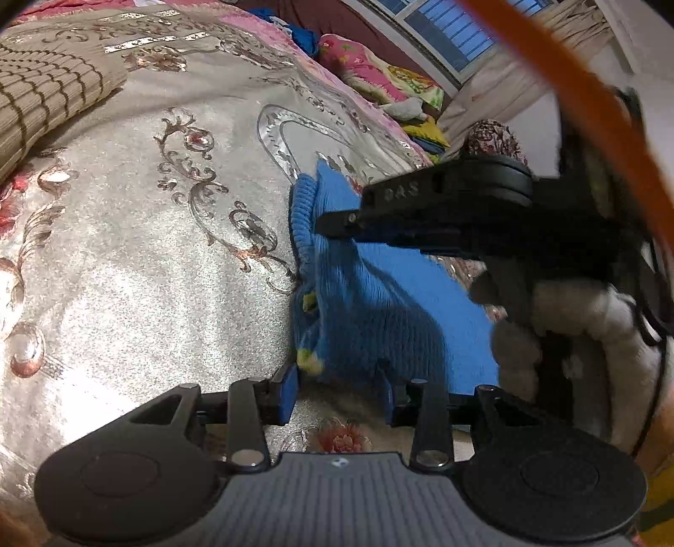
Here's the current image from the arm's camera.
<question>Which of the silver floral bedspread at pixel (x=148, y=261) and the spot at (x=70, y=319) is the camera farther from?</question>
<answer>silver floral bedspread at pixel (x=148, y=261)</answer>
